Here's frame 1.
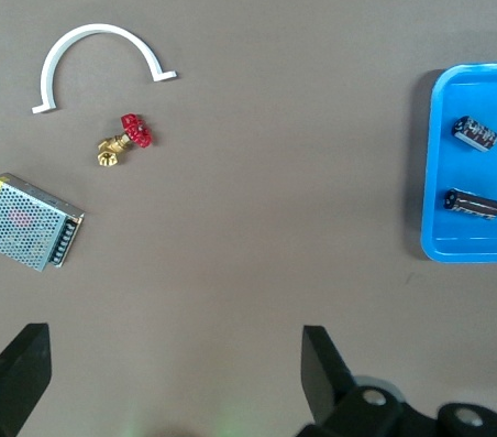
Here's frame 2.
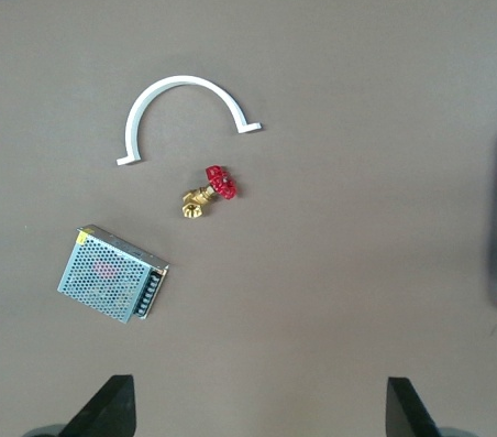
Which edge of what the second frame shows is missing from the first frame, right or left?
left
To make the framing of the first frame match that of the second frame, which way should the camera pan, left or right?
left
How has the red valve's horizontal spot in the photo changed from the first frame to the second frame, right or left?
right
